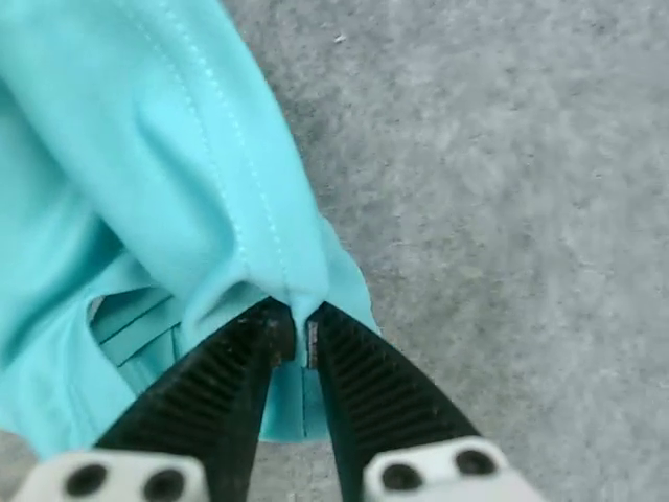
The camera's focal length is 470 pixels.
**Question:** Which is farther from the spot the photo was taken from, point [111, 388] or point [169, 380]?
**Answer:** Point [111, 388].

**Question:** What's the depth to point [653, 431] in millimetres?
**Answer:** Approximately 251 millimeters.

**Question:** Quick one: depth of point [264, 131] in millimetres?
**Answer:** Approximately 124 millimeters.

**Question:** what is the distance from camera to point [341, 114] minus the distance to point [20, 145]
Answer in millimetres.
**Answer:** Approximately 29 millimeters.

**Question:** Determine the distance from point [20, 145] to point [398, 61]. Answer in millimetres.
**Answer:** Approximately 127 millimeters.

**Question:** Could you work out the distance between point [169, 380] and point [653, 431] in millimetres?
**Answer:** Approximately 266 millimeters.

